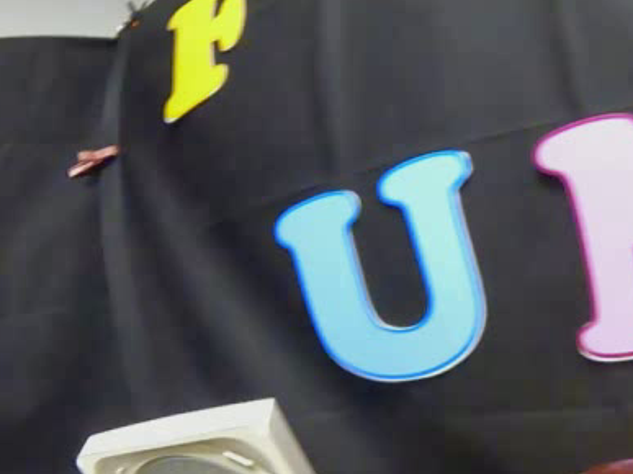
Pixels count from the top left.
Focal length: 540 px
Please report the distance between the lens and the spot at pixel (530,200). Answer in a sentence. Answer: From where the picture was taken, the spot at pixel (530,200) is about 56.5 cm away.
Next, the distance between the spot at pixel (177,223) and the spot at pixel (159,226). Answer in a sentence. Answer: Between the spot at pixel (177,223) and the spot at pixel (159,226), the distance is 4.9 cm.
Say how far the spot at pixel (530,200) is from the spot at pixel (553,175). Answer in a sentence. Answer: The 3D distance between the spot at pixel (530,200) and the spot at pixel (553,175) comes to 4.2 cm.
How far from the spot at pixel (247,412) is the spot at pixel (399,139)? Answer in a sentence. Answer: The vector from the spot at pixel (399,139) to the spot at pixel (247,412) has a length of 43.3 cm.
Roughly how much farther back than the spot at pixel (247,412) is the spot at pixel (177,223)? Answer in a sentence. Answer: The spot at pixel (177,223) is more remote from the camera than the spot at pixel (247,412) by 55.0 cm.
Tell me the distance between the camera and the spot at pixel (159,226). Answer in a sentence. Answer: Measured from the camera, the spot at pixel (159,226) is 98.3 cm away.
